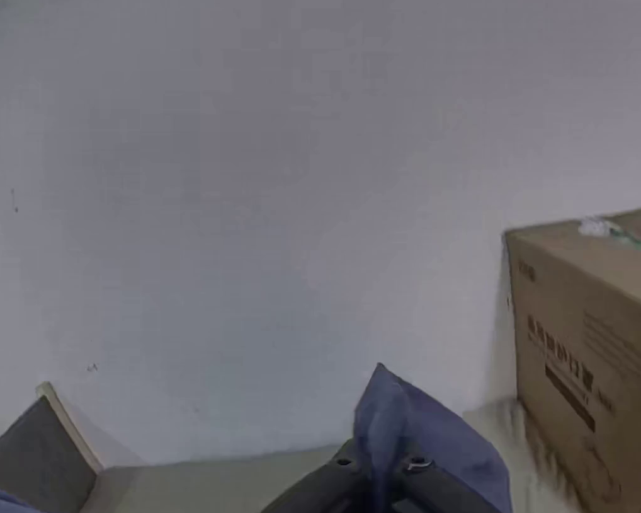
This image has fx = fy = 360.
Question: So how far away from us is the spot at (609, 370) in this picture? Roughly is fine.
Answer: Approximately 42 centimetres

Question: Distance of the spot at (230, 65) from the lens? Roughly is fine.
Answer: Approximately 74 centimetres

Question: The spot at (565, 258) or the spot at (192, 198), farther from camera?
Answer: The spot at (192, 198)

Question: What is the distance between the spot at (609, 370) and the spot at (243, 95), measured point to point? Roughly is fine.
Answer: Approximately 90 centimetres

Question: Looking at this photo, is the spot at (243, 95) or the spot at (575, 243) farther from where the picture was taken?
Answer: The spot at (243, 95)

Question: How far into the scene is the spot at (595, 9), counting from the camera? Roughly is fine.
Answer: Approximately 59 centimetres

